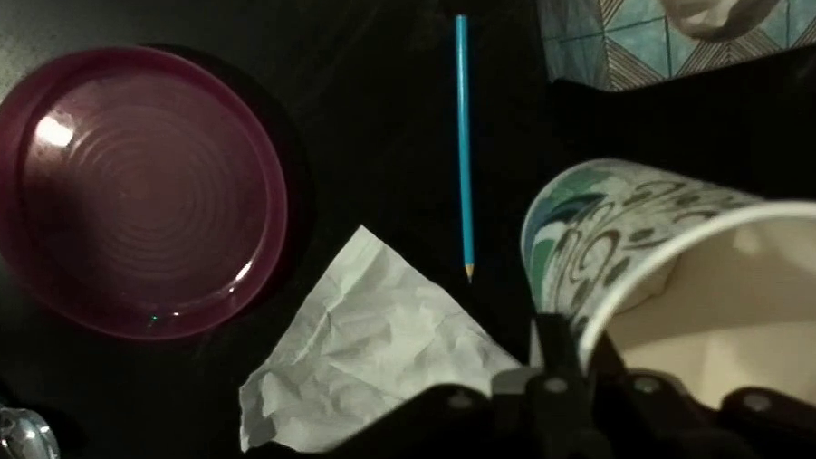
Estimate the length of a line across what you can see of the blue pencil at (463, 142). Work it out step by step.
Real size ≈ 17.2 cm
Edge pixels: (460, 14), (468, 281)
Apparent size = √((468 − 460)² + (281 − 14)²) = 267 px
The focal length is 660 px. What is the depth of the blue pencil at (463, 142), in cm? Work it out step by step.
Distance = focal length × real size / apparent size = 660 × 17.2 / 267 = 42.5 cm
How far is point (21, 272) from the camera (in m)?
0.425
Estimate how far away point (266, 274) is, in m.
0.434
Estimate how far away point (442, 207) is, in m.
0.447
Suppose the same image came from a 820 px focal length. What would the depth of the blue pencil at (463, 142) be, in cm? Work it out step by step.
Distance = focal length × real size / apparent size = 820 × 17.2 / 267 = 52.8 cm
